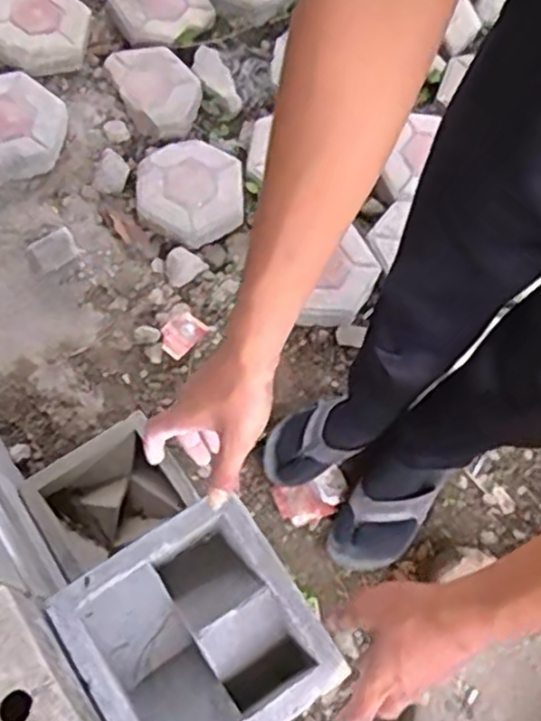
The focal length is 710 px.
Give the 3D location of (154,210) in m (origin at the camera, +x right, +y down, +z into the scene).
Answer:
(-0.217, -0.280, 1.308)

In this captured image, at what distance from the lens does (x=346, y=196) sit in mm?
441

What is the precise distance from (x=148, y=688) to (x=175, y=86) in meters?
1.144

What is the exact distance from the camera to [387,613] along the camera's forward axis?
1.665 ft

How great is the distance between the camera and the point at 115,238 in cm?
131.4

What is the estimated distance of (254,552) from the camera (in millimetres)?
652

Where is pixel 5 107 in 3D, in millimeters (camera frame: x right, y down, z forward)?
(-499, -477, 1313)

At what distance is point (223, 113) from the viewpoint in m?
1.474

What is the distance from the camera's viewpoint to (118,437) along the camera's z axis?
100.6cm

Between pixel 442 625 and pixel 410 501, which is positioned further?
pixel 410 501

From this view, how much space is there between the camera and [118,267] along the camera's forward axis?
1.306 metres

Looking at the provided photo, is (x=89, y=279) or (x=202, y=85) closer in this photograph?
(x=89, y=279)

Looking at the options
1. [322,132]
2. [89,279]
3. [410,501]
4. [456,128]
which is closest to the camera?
[322,132]

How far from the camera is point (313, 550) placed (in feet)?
3.760

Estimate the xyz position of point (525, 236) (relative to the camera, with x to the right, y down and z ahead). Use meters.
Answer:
(0.249, -0.122, 0.708)

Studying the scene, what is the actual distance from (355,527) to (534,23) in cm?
78.7

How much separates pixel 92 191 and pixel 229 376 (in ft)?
3.091

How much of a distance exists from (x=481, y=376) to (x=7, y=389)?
772mm

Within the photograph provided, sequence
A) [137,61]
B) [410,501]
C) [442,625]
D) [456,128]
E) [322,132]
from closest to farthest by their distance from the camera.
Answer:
1. [322,132]
2. [442,625]
3. [456,128]
4. [410,501]
5. [137,61]

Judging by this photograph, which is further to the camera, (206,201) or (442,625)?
(206,201)

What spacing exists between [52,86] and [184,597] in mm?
1110

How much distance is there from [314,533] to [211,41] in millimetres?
1054

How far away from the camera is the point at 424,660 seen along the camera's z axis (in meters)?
0.490
